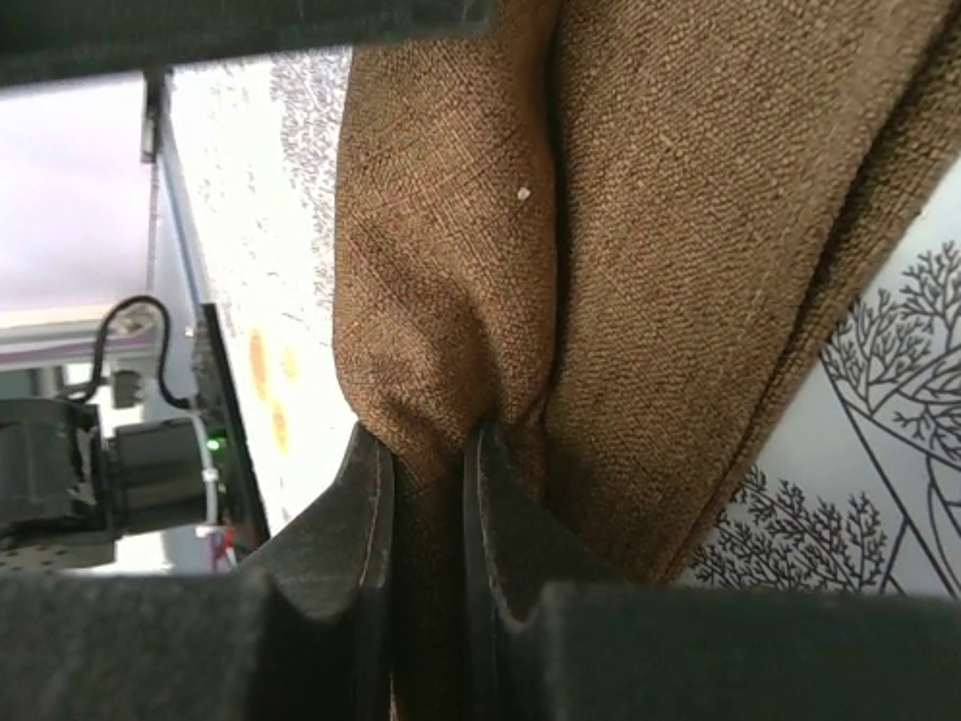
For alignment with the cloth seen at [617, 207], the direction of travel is right.
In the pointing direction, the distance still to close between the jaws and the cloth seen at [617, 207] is 1.0 centimeters.
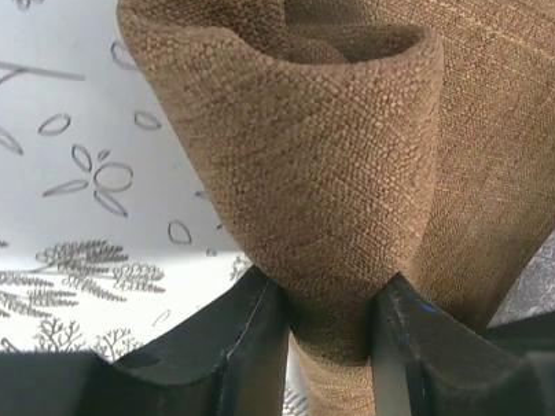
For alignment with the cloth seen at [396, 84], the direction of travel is right.
